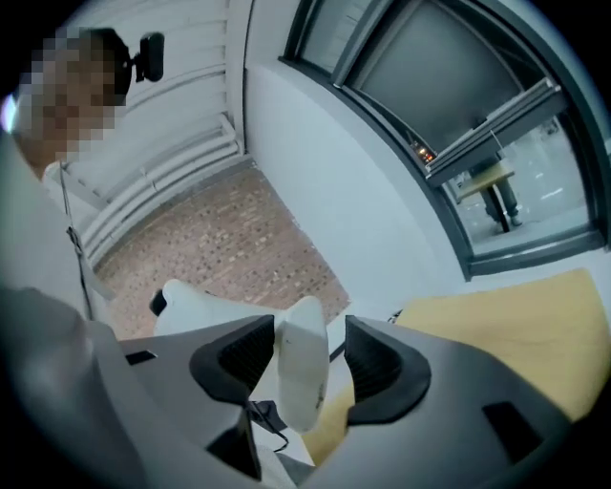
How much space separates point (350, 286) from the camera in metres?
1.452

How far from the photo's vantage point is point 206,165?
132.3cm

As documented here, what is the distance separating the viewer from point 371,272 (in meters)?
1.040

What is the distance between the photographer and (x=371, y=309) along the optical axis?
1.352m

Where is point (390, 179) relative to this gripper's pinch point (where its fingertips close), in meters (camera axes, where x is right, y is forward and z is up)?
(0.398, 0.482, 0.364)

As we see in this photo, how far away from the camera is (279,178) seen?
1411 mm

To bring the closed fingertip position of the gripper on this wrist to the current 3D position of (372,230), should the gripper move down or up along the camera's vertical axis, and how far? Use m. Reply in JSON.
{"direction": "up", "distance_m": 0.141}

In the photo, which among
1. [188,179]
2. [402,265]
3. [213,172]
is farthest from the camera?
[213,172]

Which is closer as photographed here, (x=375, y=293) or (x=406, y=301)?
(x=406, y=301)

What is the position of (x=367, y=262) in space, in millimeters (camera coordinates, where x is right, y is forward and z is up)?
(443, 1024, -125)

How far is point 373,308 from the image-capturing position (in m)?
1.291

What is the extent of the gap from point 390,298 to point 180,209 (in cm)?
226.7

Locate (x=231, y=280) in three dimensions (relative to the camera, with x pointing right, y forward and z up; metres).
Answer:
(-0.755, 1.324, -0.349)

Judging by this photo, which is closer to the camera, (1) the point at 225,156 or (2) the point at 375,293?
(2) the point at 375,293

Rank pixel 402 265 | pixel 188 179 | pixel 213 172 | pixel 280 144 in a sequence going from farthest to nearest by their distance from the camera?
pixel 213 172 > pixel 188 179 > pixel 280 144 > pixel 402 265

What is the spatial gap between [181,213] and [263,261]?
1097 mm

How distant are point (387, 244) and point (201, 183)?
2.001 m

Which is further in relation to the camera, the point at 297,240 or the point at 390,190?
the point at 297,240

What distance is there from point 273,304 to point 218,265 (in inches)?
26.82

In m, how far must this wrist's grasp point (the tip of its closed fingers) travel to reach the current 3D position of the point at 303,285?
1.447

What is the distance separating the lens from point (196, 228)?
1325 mm

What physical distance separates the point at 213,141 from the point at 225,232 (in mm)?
951

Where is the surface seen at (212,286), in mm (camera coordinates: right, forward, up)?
(-942, 1257, -404)

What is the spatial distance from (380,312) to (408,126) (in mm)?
1557

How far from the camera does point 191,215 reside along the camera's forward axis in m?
1.336

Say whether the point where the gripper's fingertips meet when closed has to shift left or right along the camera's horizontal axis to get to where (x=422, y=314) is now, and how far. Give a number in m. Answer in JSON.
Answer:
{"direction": "right", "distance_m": 0.393}

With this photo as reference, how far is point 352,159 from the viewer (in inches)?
25.79
